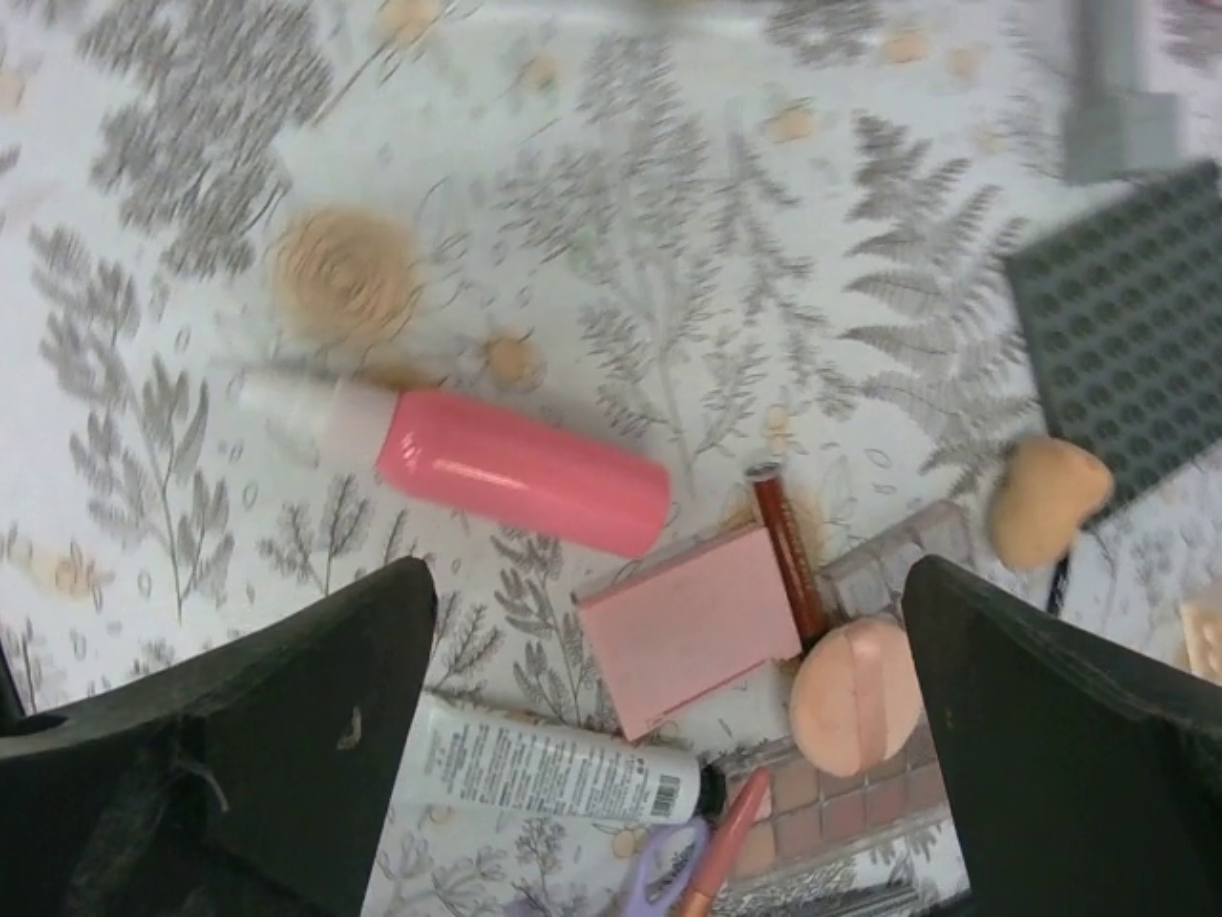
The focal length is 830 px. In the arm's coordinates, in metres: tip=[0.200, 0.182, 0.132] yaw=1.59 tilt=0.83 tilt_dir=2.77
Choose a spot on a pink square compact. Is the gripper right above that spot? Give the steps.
Pink square compact: at (690, 625)
Going straight down, the gripper lands at: (537, 488)
Gap right in the picture ≈ 0.056 m
Gap up in the picture ≈ -0.054 m
Picture right, in the arm's axes = (cos(yaw), sin(yaw)) = (cos(1.59), sin(1.59)) = (-0.019, 1.000)
Picture up, in the arm's axes = (-sin(yaw), cos(yaw)) = (-1.000, -0.019)
Move = gap right × picture right + gap up × picture up = 0.056 × (-0.019, 1.000) + (-0.054) × (-1.000, -0.019) = (0.053, 0.057) m
New position = tip + move = (0.200, 0.182) + (0.053, 0.057) = (0.253, 0.239) m
Length of the move = √(0.053² + 0.057²) = 0.078 m
Lined up (within 0.02 m)? 0.078 ≥ 0.02, so no
